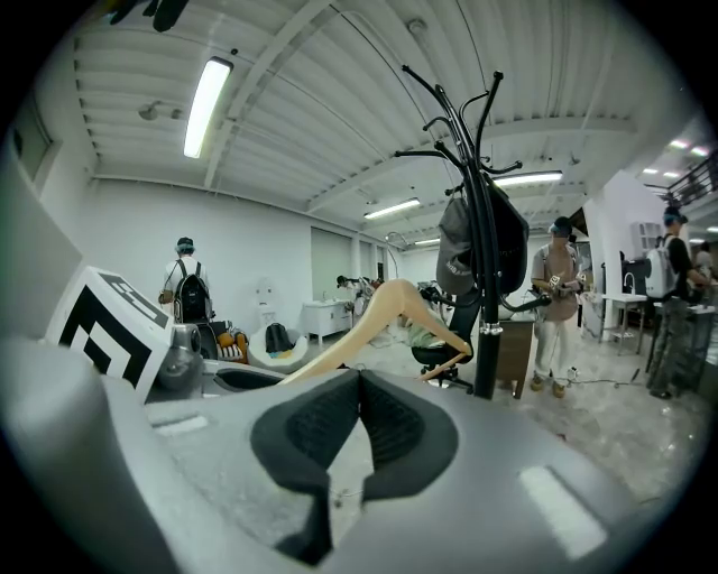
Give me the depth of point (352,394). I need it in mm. That's 97 millimetres.
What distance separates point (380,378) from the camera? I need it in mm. That's 94 millimetres.
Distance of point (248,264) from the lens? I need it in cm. About 260.7 centimetres from the camera.
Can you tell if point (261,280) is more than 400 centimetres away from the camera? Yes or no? no
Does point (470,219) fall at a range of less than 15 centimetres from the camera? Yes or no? no
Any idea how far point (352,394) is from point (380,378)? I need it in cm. Around 2.2 centimetres.
